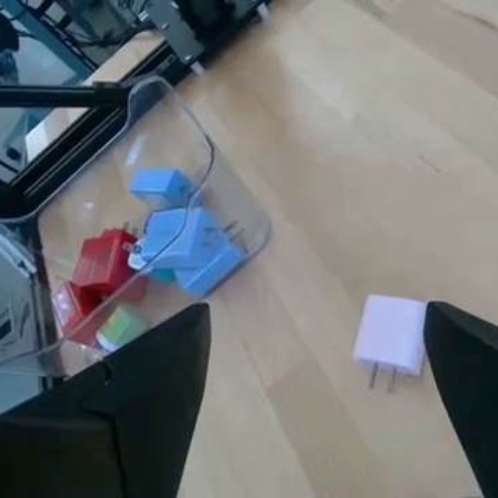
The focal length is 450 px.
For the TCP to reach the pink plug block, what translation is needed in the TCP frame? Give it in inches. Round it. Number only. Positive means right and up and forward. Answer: 2, -4, 6
